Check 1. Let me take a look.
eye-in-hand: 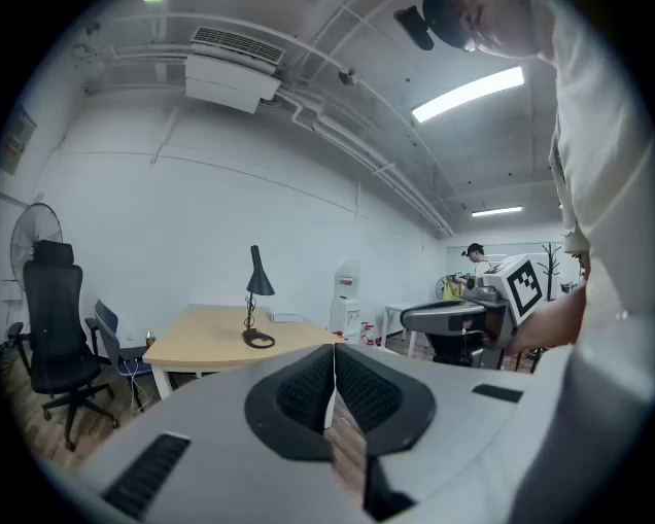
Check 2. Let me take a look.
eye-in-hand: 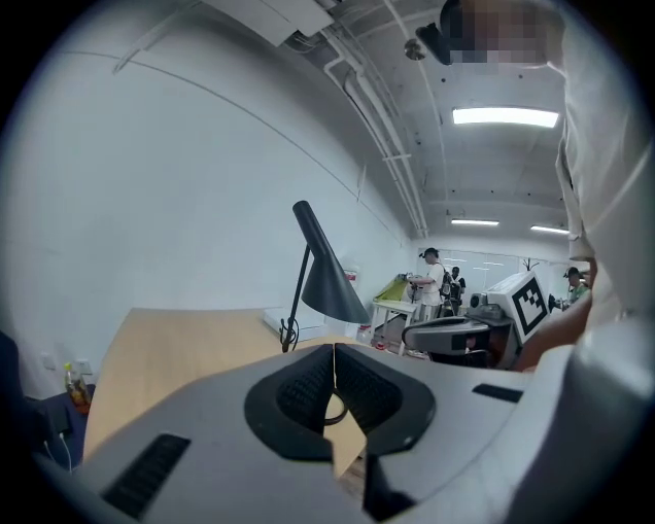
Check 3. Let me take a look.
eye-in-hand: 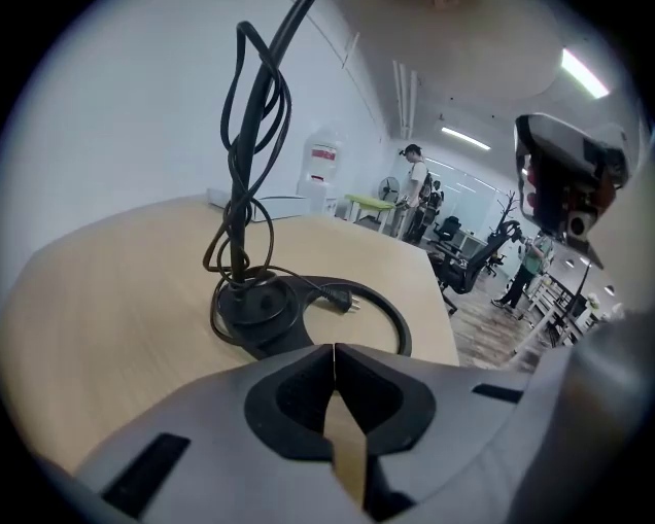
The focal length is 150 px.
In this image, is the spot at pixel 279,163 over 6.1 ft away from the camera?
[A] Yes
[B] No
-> B
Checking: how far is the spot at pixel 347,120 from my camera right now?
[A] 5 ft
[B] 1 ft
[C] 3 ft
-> A
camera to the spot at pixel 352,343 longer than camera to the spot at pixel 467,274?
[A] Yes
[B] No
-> B
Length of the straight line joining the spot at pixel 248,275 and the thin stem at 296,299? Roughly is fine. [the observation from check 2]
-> 3 ft
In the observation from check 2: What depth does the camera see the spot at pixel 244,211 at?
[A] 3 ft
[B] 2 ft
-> A
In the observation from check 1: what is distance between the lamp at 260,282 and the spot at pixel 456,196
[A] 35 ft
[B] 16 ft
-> B
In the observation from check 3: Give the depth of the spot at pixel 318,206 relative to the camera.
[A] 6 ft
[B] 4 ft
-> B
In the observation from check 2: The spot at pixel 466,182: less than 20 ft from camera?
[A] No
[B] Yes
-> B
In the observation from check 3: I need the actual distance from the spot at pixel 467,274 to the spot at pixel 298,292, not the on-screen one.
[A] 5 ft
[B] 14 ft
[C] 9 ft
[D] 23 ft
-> A
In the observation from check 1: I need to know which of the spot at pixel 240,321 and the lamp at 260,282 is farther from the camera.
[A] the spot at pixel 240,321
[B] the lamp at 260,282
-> A
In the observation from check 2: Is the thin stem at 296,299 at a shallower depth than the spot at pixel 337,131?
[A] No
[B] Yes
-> B
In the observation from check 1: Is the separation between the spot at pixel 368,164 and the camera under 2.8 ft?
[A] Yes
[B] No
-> B
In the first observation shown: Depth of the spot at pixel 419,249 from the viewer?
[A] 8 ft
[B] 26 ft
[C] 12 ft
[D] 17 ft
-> C
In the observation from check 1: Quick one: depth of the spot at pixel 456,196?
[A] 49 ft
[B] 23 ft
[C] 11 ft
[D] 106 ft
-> C
